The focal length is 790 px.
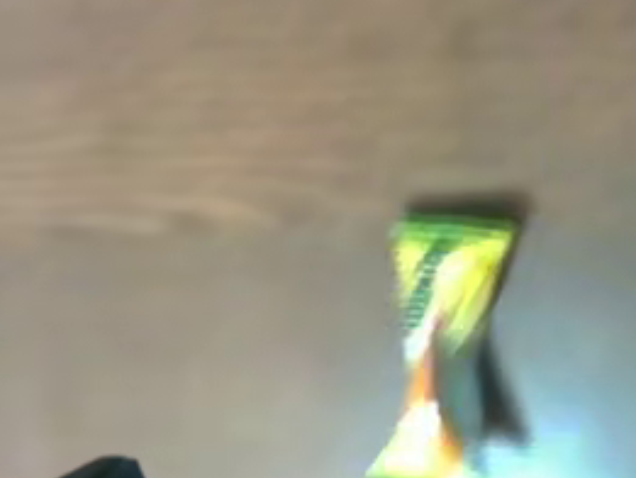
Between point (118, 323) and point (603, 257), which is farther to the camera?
point (118, 323)

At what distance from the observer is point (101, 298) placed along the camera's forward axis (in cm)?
44.7

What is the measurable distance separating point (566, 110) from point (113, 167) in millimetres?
238

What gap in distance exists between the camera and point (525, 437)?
339mm

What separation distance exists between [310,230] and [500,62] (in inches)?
4.72

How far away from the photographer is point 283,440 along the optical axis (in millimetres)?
397

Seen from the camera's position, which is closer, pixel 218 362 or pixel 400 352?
pixel 400 352

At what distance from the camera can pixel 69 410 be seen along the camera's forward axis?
0.458 metres

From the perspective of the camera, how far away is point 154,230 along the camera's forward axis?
43.1 cm

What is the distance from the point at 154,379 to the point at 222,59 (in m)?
0.164

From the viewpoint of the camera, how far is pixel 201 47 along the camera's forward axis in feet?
1.366

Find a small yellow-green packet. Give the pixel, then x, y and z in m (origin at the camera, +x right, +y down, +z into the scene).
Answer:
(449, 357), at (0.054, 0.049, 0.323)

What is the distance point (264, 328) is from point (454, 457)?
0.125m

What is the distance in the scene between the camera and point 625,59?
1.036ft

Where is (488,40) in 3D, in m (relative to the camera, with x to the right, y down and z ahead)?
(0.076, -0.089, 0.345)

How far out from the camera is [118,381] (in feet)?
1.451

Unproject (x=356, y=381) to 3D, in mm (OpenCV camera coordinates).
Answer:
(20, 66, 378)
